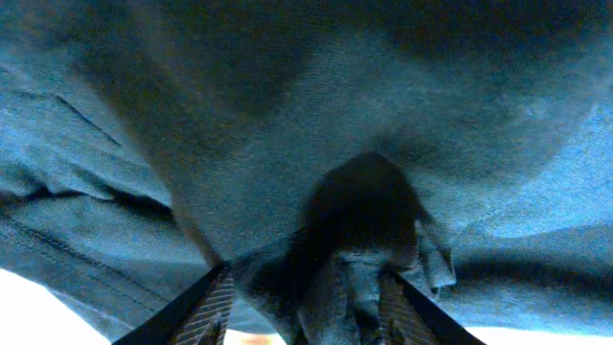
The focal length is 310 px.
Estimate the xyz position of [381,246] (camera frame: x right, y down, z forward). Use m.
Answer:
(0.022, 0.022, 0.094)

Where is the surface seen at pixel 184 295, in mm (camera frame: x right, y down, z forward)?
(-29, 28, 72)

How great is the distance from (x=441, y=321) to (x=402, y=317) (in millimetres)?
13

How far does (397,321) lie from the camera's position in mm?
78

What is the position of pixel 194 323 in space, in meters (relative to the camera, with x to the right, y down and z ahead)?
(-0.024, 0.032, 0.066)

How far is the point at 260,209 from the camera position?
0.101 meters

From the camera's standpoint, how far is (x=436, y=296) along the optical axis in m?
0.114

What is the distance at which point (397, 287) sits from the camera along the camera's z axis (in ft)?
0.265

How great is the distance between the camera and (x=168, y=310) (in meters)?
0.065

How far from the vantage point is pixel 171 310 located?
2.56 inches

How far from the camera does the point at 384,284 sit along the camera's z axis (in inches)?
3.54

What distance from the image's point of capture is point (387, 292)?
0.287ft

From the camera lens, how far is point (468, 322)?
0.118 meters
